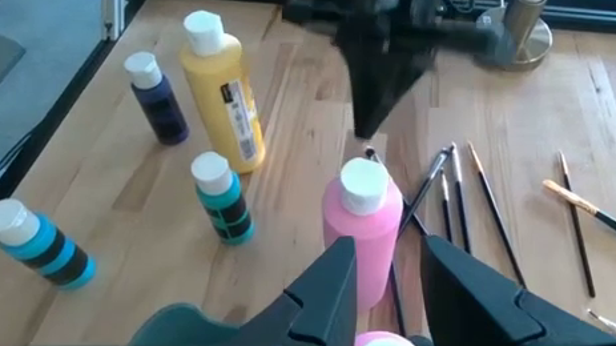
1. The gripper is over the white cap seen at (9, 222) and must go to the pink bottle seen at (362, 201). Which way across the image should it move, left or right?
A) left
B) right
B
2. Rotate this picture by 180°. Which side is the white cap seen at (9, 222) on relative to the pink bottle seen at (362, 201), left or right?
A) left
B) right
B
